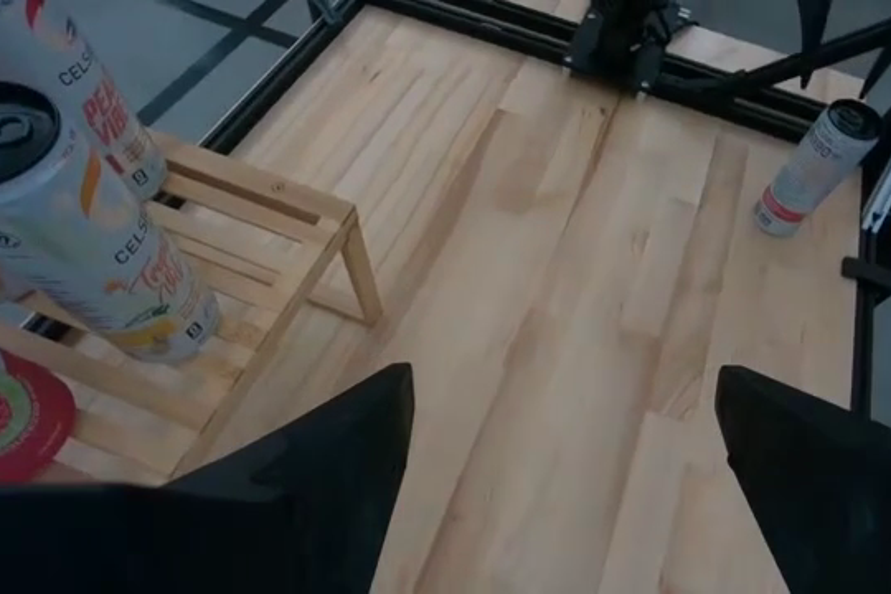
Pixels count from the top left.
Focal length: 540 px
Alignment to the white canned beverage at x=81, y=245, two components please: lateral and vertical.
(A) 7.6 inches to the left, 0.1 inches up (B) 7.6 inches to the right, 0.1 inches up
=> A
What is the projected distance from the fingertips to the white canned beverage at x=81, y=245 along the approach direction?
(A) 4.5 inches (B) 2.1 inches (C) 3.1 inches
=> A
